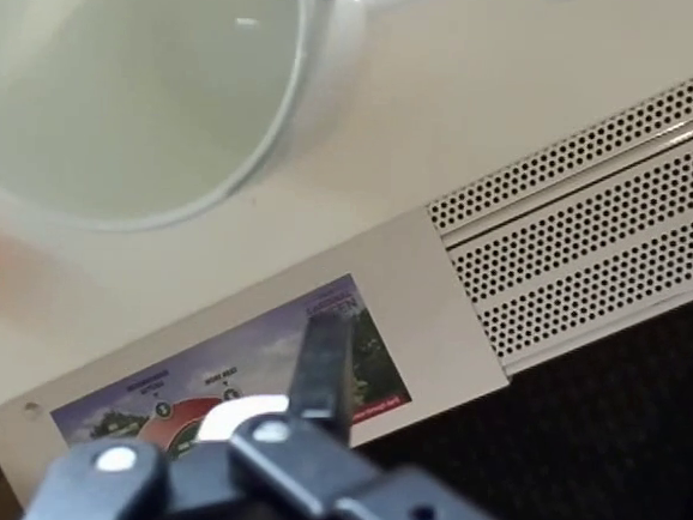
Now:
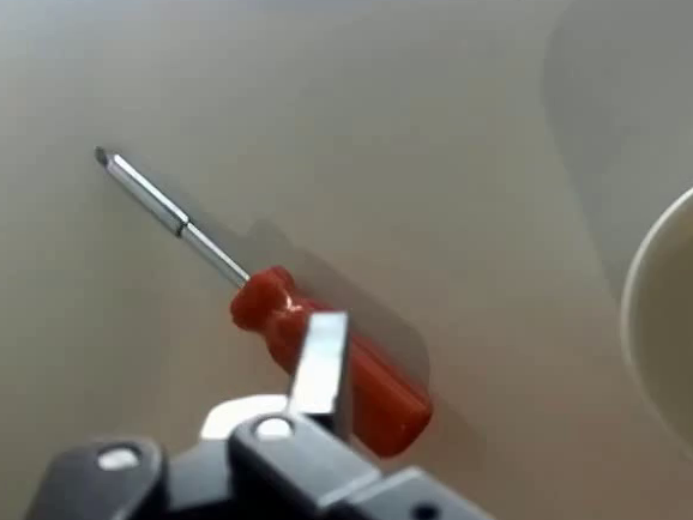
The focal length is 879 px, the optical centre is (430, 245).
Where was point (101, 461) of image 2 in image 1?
on the gripper
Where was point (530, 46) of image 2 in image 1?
out of view
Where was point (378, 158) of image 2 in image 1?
out of view
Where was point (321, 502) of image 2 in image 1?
on the gripper
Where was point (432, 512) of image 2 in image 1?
on the gripper
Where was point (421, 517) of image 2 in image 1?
on the gripper
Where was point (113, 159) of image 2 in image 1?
out of view
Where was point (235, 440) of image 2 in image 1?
on the gripper
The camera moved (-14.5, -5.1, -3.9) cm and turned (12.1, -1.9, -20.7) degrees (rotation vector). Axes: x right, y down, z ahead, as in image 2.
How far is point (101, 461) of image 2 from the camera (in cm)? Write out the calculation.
Same point in image 1: it moves with the camera, so can't triangulate
Estimated depth ≈ 10.5 cm
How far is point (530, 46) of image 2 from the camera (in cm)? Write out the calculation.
Same point in image 1: out of view, so can't triangulate
Estimated depth ≈ 36.3 cm
